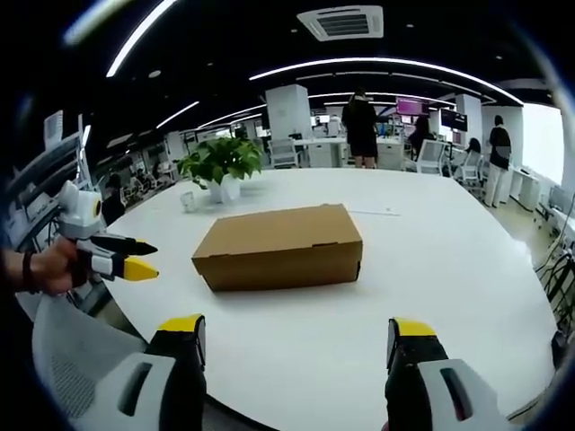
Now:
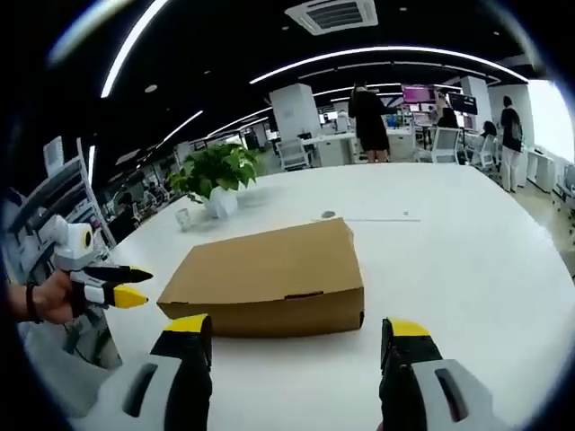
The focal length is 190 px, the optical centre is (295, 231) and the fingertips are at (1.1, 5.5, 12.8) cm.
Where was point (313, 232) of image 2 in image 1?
[321, 210]
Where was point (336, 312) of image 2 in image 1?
[340, 261]
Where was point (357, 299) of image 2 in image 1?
[356, 251]
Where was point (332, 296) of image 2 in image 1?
[340, 247]
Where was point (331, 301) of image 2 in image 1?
[340, 250]
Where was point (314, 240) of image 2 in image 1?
[324, 215]
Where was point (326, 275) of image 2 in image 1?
[336, 234]
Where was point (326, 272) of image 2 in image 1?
[336, 233]
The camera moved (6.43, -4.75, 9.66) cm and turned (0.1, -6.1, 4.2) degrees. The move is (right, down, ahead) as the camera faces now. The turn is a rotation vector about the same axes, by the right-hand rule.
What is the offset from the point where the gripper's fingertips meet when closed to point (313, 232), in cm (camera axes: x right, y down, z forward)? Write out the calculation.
Same point in image 1: (321, 210)
Lens distortion: small
Corrected for the turn = (321, 210) rotated by (-0.1, 6.1, -4.2) degrees = (340, 207)
Disparity in x = 340 − 313 = 27 px
Pixels from centre = 340 − 295 = 45 px
Depth = (focal length × move right − pixels from centre × move ahead) ÷ disparity = (190 × 6.43 − 45 × 9.66) ÷ 27 = (1221.7 − 434.7) ÷ 27 = 787 ÷ 27 = 29.1 cm
Right of the camera ≈ 2.6 cm
Down from the camera ≈ 0.2 cm
Offset = (right, down, depth) − fingertips = (2.6, 0.2, 29.1) − (1.1, 5.5, 12.8) = (1.5, -5.3, 16.3) cm
Between the fingers? no
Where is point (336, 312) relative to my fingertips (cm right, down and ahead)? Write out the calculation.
Same point in image 1: (340, 261)
Lens distortion: too large to triangulate
Depth by eye ≈ 19.3 cm
Right of the camera ≈ 4.5 cm
Down from the camera ≈ 8.9 cm
Offset = (right, down, depth) − fingertips = (4.5, 8.9, 19.3) − (1.1, 5.5, 12.8) = (3.4, 3.4, 6.5) cm
Between the fingers? no
